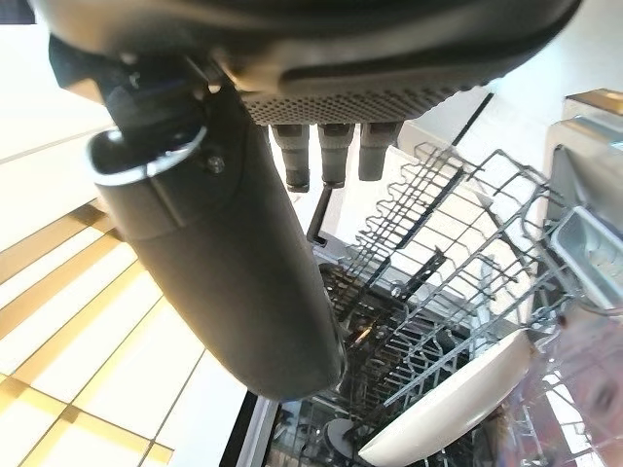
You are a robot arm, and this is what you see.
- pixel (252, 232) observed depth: 6.1 cm.
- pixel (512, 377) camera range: 24.4 cm.
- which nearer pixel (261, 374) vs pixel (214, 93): Pixel (214, 93).
